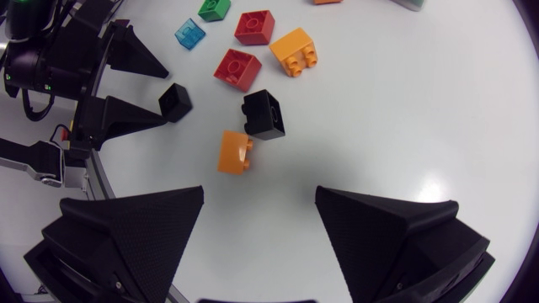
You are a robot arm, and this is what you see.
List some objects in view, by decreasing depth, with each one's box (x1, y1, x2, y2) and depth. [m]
- translucent blue toy brick: [175, 19, 205, 50], 0.203 m
- green toy brick: [198, 0, 231, 21], 0.190 m
- black toy brick: [159, 83, 193, 123], 0.189 m
- red toy brick: [234, 10, 275, 45], 0.165 m
- red toy brick: [214, 49, 262, 92], 0.163 m
- orange toy brick: [217, 130, 253, 175], 0.142 m
- black toy brick: [242, 90, 286, 140], 0.136 m
- orange toy brick: [270, 28, 318, 77], 0.132 m

